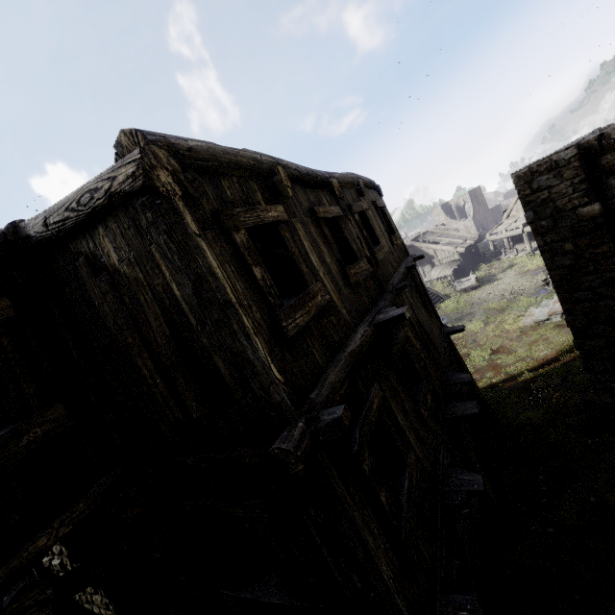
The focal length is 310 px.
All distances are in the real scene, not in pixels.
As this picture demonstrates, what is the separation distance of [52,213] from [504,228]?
37351mm

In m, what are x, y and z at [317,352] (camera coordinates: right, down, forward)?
(0.12, 0.51, 3.51)

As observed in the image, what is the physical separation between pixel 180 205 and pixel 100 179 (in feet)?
2.56

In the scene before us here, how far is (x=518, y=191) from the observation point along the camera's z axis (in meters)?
7.75

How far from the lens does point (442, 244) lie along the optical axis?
1387 inches

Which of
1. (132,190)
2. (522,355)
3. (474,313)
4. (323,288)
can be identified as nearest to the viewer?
(132,190)

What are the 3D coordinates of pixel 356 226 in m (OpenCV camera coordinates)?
(1.10, -1.81, 6.85)

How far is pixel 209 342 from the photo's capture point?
8.70ft

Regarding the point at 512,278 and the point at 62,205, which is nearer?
the point at 62,205

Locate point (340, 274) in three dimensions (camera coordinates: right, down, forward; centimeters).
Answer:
(54, -54, 503)

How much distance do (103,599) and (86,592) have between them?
55 centimetres

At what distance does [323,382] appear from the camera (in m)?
3.21

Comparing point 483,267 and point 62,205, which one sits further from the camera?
point 483,267

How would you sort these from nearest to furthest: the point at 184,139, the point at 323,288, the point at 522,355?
the point at 184,139 < the point at 323,288 < the point at 522,355

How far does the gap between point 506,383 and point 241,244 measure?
14.3 meters

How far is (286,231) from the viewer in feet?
13.1

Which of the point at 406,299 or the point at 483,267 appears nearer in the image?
the point at 406,299

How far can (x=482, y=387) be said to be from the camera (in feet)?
45.3

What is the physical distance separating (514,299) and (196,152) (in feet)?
77.4

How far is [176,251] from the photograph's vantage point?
100 inches

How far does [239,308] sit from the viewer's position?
8.74 feet

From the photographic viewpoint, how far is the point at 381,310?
5.52 meters

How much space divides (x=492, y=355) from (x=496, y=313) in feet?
15.5
